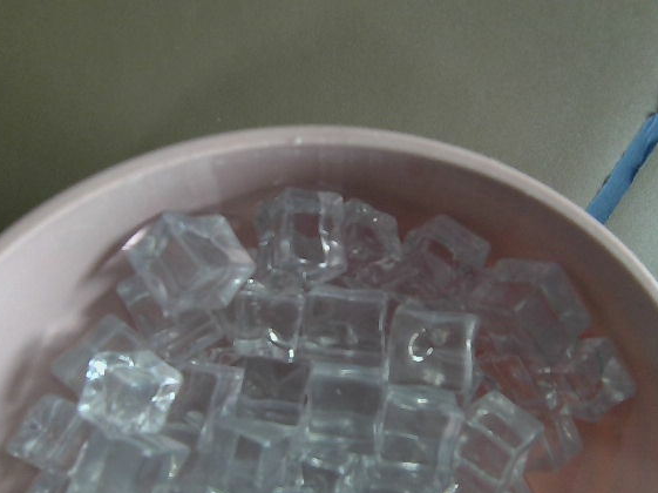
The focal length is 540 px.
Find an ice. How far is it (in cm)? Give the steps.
Pixel: (191, 261)
Endpoints: (160, 217), (223, 305)
Size in pixels = √((223 - 160)² + (305 - 217)²) = 108 px
Actual size ≈ 3.0 cm
Depth = focal length × actual size / size in pixels = 540 × 3.0 / 108 = 15.0 cm
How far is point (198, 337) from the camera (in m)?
0.156
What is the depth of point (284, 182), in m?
0.143
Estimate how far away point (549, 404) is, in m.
0.162
